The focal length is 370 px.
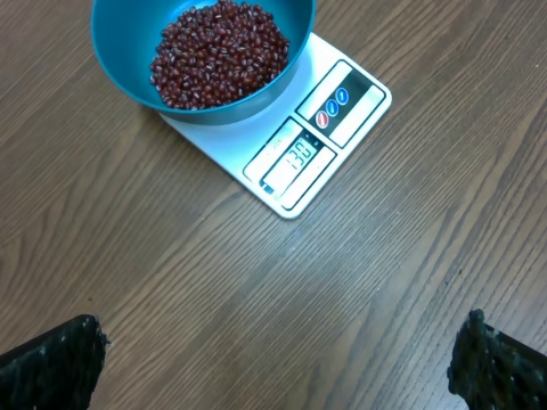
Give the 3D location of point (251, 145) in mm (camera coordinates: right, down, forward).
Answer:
(-19, -53, 329)

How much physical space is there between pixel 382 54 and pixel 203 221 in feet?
0.776

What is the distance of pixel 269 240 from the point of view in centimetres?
33.2

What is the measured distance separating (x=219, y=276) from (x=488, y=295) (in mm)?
231

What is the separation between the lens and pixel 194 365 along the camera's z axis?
31.7 centimetres

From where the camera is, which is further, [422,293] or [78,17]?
[78,17]

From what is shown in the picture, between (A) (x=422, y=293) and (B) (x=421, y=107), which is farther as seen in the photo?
(B) (x=421, y=107)

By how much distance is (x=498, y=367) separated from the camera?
7.6 centimetres

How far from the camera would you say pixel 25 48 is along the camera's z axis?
0.405 m

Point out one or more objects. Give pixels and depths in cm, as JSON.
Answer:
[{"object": "blue bowl", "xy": [117, 51], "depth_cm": 29.1}, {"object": "white scale", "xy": [311, 149], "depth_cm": 32.7}]

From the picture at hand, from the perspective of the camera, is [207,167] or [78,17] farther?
[78,17]

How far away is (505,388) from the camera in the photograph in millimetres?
74

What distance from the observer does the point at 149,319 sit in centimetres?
32.9

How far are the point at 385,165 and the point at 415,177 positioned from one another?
0.093 ft

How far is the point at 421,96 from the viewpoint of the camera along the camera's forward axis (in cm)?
34.5

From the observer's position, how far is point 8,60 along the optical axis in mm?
404

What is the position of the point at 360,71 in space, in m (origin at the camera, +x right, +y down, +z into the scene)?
(0.080, -0.122, 0.336)

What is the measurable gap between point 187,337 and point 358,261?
0.163 meters
